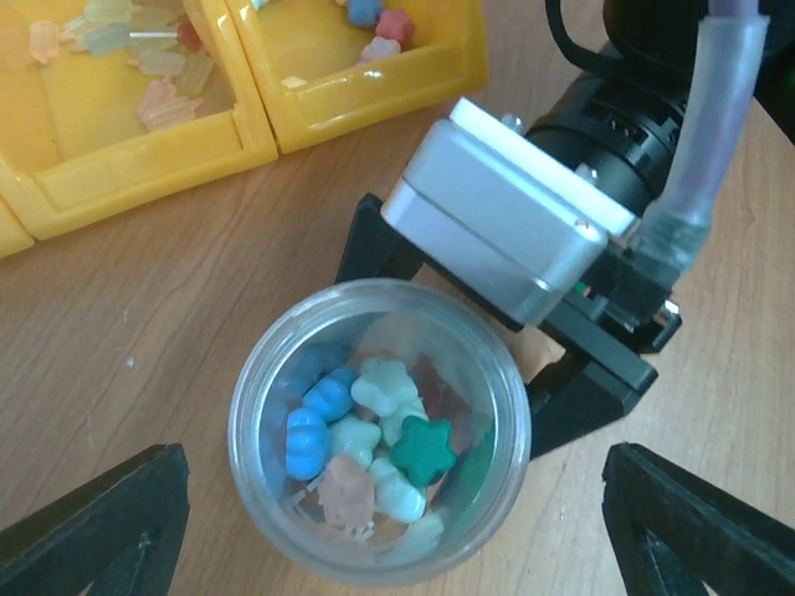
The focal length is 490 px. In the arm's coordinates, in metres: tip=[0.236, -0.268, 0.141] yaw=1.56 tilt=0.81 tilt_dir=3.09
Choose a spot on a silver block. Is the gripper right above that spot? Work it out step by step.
Silver block: pixel (509, 211)
Spot straight below the gripper: (387, 483)
Gap right in the picture ≈ 0.020 m
Gap up in the picture ≈ 0.047 m
Picture right, in the arm's axes = (cos(yaw), sin(yaw)) = (cos(1.56), sin(1.56)) = (0.011, 1.000)
Picture up, in the arm's axes = (-sin(yaw), cos(yaw)) = (-1.000, 0.011)
Move = gap right × picture right + gap up × picture up = 0.020 × (0.011, 1.000) + 0.047 × (-1.000, 0.011) = (-0.047, 0.021) m
Target = tip + move = (0.236, -0.268) + (-0.047, 0.021) = (0.189, -0.247) m
Distance to move = √((-0.047)² + 0.021²) = 0.051 m
Lined up (within 0.02 m)? 0.051 ≥ 0.02, so no
